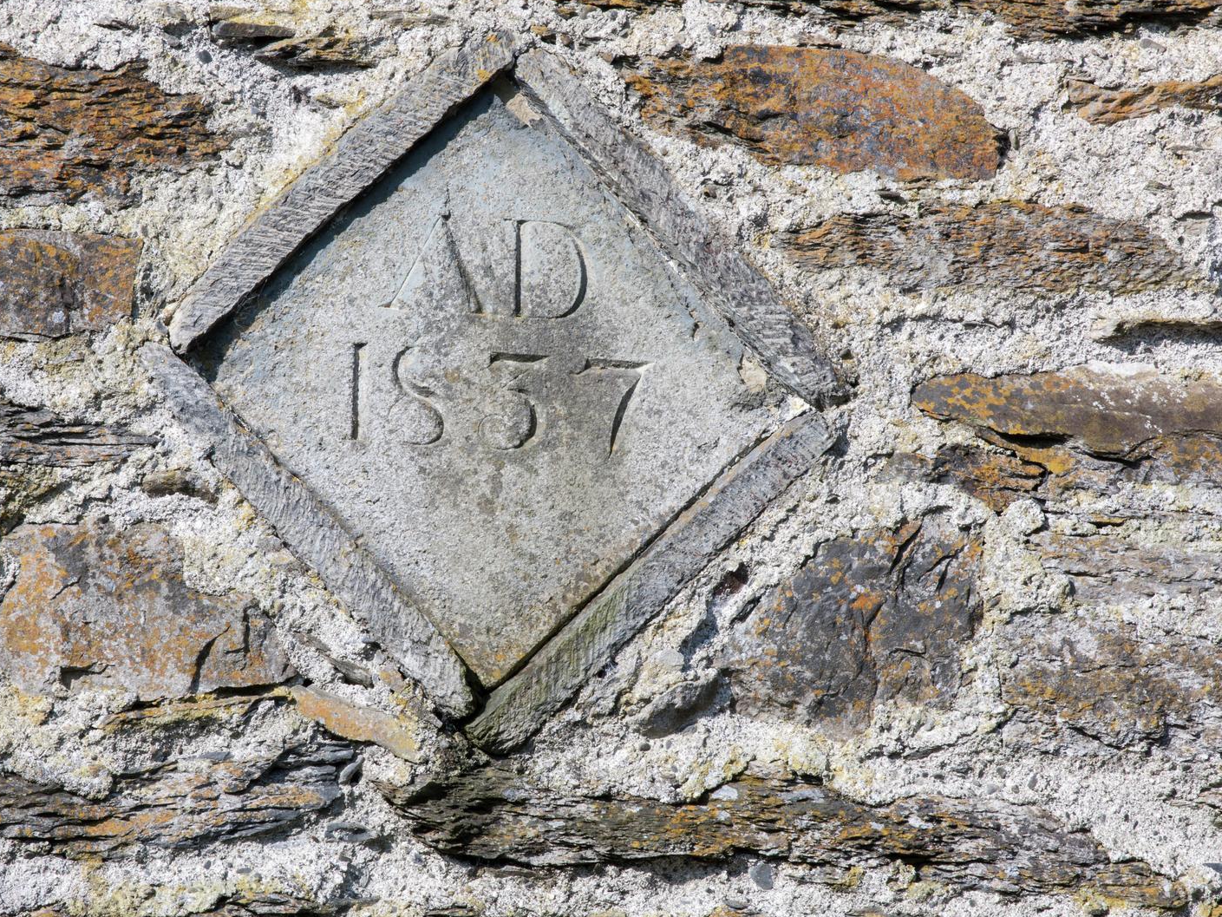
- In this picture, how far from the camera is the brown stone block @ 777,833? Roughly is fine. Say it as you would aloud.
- ninety-four centimetres
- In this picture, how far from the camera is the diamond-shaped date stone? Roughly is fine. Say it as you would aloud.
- ninety-three centimetres
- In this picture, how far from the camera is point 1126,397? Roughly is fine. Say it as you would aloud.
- ninety-four centimetres
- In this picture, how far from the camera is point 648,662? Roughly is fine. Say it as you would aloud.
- ninety-three centimetres
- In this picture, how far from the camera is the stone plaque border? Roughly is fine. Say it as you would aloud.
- ninety-two centimetres
